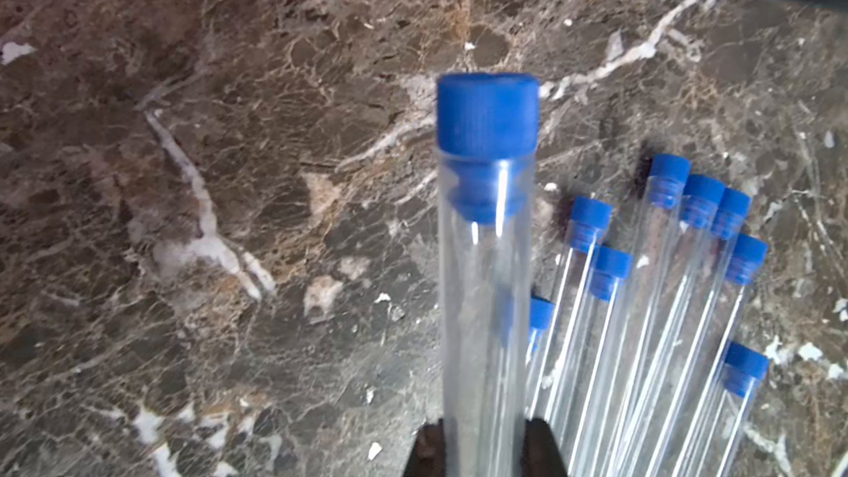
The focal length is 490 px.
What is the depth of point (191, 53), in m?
0.168
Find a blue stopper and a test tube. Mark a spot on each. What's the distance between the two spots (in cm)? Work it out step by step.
Blue stopper: at (669, 168), depth ≈ 21.1 cm
Test tube: at (554, 363), depth ≈ 20.7 cm
Gap in the image plane ≈ 9.3 cm
Depth gap = 21.1 - 20.7 = 0.4 cm
Distance = √(gap in the image plane² + depth gap²) = √(9.3² + 0.4²) = 9.3 cm
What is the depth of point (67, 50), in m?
0.157
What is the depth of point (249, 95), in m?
0.173
